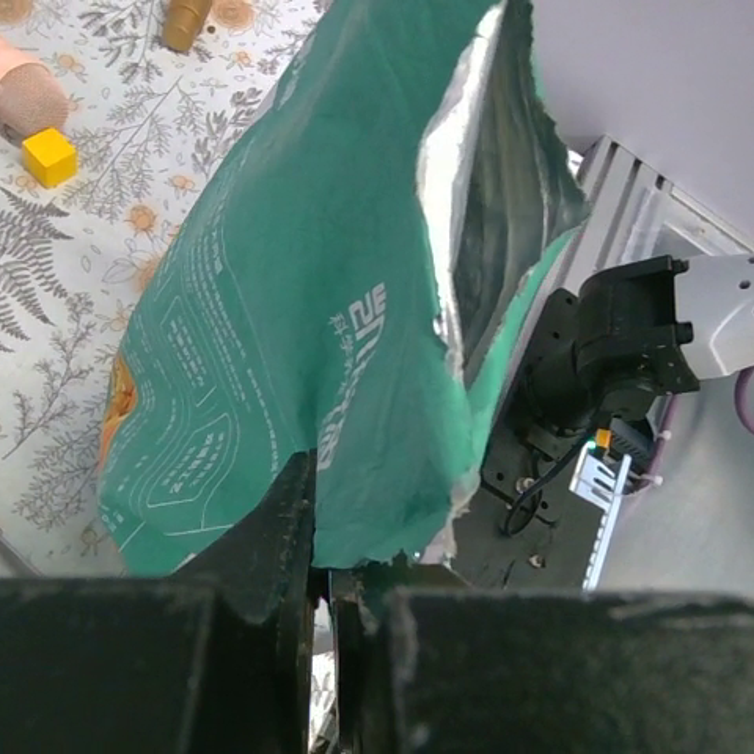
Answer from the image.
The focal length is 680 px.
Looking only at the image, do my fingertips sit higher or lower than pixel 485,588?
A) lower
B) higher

B)

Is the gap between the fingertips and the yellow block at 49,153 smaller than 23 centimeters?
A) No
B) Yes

A)

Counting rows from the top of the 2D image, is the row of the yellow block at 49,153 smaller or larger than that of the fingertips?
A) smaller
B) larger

A)

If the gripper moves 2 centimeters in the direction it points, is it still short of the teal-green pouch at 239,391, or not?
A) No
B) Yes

B)

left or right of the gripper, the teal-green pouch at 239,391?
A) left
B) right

A)

